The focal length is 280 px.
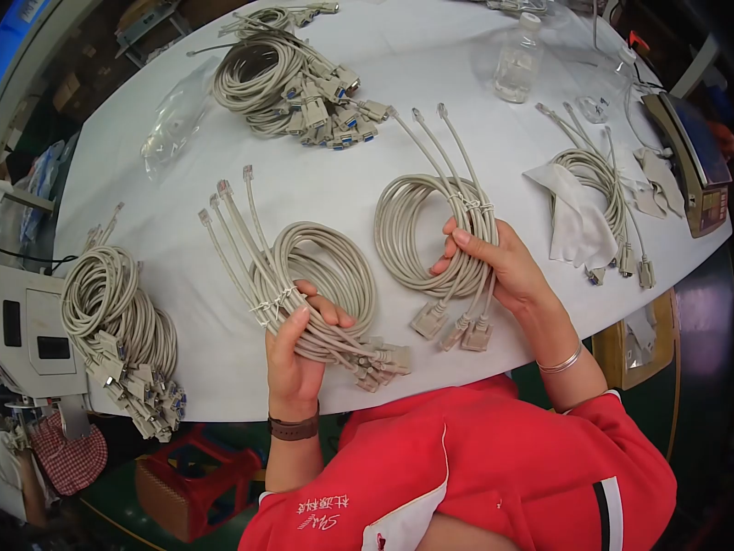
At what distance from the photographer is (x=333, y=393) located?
351 mm

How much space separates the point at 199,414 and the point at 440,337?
407 mm

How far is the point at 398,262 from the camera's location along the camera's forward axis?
362mm

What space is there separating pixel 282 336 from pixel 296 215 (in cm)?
22.7

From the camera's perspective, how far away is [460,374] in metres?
0.34

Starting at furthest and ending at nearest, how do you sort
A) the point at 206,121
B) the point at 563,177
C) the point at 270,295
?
the point at 206,121, the point at 563,177, the point at 270,295

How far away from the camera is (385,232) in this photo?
1.194 feet

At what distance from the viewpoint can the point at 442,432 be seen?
0.694 ft

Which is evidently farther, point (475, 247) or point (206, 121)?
point (206, 121)

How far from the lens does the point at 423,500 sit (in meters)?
0.14

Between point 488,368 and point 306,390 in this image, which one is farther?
point 488,368

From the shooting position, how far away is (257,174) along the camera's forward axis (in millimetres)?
429

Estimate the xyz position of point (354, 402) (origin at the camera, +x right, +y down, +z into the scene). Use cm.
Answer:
(-1.4, 16.8, 34.8)

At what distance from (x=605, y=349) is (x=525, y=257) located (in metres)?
1.02

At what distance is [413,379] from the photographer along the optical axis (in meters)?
0.35

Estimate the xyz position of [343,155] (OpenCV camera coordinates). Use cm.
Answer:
(-3.4, -18.3, 40.3)

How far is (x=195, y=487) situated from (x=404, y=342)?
0.99 meters

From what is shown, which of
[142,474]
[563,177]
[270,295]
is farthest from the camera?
[142,474]

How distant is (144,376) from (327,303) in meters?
0.31

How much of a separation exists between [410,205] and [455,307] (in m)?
0.14

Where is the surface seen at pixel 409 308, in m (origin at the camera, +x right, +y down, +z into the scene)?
(0.054, 0.041, 0.355)

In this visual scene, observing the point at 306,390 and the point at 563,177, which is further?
the point at 563,177

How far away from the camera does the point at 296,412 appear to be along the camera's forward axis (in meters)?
0.28
